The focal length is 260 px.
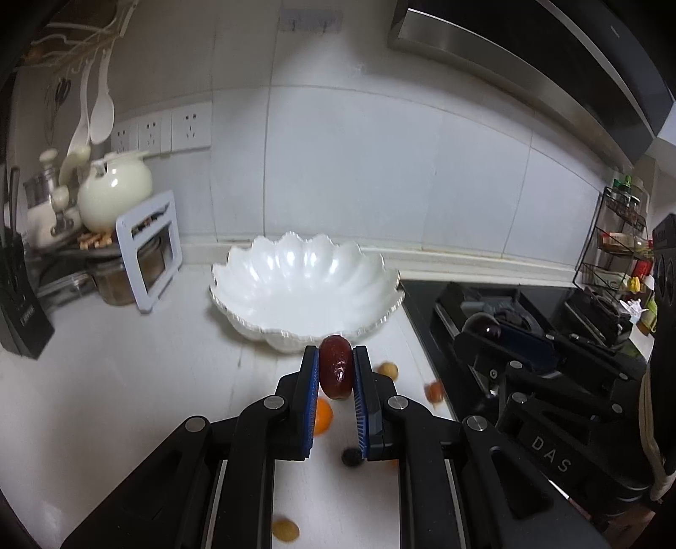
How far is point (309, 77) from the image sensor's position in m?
0.35

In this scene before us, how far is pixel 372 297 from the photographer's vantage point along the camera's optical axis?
423 mm

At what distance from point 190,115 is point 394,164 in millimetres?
408

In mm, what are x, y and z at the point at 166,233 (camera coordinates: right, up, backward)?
(-324, 103, -418)

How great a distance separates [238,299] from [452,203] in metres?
0.47

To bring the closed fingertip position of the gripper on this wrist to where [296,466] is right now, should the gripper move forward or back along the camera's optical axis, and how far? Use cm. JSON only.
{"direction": "forward", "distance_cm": 7.4}

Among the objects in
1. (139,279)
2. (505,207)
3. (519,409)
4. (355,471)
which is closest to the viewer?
(519,409)

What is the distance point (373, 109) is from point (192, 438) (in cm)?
51.0

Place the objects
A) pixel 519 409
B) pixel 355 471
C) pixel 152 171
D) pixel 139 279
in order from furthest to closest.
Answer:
pixel 152 171, pixel 139 279, pixel 355 471, pixel 519 409

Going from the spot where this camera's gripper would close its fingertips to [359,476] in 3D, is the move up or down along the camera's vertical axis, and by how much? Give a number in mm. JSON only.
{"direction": "down", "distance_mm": 147}

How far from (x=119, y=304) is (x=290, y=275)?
1.112 feet

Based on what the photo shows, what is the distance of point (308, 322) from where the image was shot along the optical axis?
384 mm

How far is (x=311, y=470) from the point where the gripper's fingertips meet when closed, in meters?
0.16

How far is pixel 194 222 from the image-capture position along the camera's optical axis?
1.561ft

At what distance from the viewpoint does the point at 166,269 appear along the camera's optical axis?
0.43 meters

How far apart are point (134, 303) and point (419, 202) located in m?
0.59

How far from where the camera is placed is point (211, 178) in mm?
432

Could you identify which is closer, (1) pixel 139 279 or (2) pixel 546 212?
(1) pixel 139 279

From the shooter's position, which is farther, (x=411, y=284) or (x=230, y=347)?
(x=411, y=284)

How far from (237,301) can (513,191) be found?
0.65m

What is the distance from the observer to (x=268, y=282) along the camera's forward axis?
0.44 m

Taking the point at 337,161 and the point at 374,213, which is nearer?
the point at 337,161

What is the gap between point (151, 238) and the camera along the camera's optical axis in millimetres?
380

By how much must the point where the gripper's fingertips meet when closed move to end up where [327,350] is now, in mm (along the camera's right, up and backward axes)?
(-3, 6, 15)

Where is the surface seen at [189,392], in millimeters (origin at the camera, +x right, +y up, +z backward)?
(-173, -126, -256)

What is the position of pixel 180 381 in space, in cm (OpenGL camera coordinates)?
(-19.1, -11.7, -26.6)

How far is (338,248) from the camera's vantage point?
49.5cm
